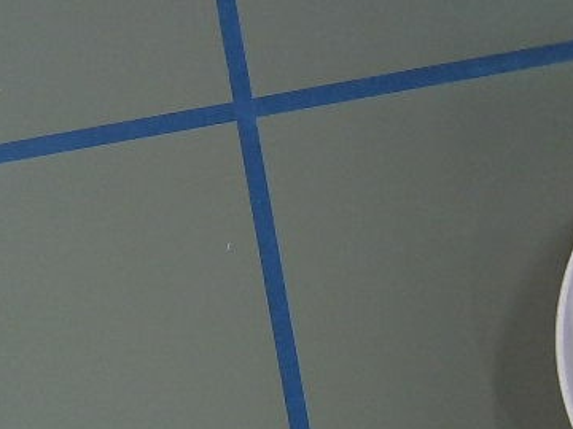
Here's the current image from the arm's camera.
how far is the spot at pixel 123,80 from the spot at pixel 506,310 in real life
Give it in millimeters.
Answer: 226 mm
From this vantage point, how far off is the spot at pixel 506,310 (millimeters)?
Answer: 379 mm
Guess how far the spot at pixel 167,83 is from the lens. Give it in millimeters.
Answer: 379 mm
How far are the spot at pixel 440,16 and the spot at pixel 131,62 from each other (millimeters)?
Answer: 157 mm
